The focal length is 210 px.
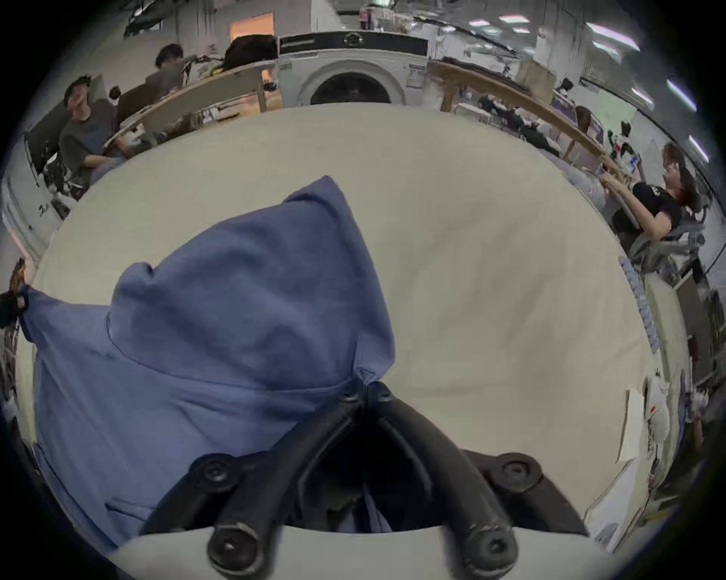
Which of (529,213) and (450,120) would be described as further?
(450,120)

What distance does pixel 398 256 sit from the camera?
15.5cm

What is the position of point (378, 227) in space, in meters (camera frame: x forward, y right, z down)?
(0.171, 0.013, -0.051)

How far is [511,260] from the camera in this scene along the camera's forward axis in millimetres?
165

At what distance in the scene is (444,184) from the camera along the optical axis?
0.221 metres

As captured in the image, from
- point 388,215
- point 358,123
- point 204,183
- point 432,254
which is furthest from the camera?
point 358,123

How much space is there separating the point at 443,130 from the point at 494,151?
4.61 inches

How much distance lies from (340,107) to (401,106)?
0.618ft

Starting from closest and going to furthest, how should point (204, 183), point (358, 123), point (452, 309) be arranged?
point (452, 309)
point (204, 183)
point (358, 123)

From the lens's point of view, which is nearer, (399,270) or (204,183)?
(399,270)

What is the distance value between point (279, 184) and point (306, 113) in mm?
379

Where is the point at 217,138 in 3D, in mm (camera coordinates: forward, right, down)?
(333, -332, -346)

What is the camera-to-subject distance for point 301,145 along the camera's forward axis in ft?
0.873

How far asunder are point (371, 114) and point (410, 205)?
38.1 centimetres

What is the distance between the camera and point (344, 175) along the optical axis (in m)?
0.214

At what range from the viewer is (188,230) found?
0.165 m

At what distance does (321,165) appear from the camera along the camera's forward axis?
22.7cm

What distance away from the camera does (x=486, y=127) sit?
479 mm

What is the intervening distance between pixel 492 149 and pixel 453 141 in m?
0.105

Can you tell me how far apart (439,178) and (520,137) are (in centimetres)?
406.7

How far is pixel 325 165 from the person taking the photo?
0.743 ft

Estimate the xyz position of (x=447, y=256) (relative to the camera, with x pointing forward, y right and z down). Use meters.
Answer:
(0.160, 0.067, -0.027)

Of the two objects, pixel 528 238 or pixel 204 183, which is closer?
pixel 528 238
